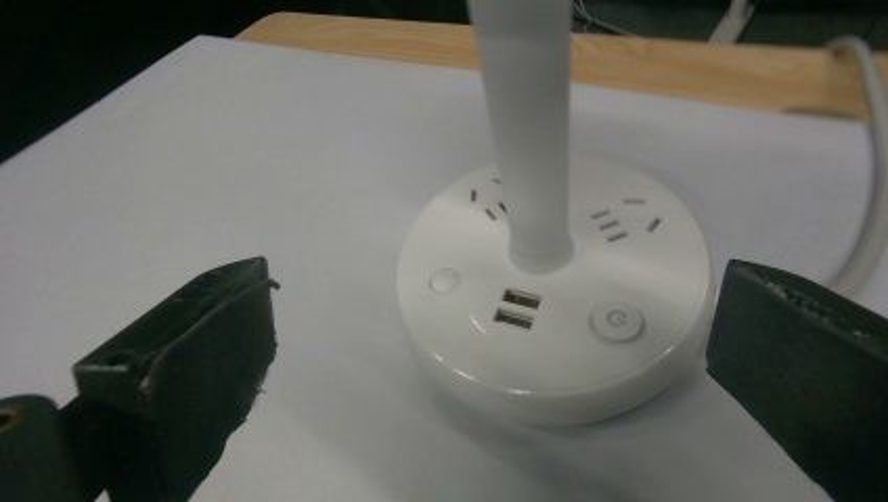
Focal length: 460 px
Judging by the image, how wide do you think the round button located at column 618, row 318 is?
(a) 15 mm (b) 57 mm (c) 30 mm
Answer: (a)
Please report the distance between the lens and the white stem located at column 522, row 26.
(a) 43 mm (b) 28 mm (c) 102 mm (d) 66 mm
Answer: (c)
How far is the round button located at column 618, row 318 from where the picture was taken?
(a) 147 mm (b) 94 mm (c) 60 mm
Answer: (a)
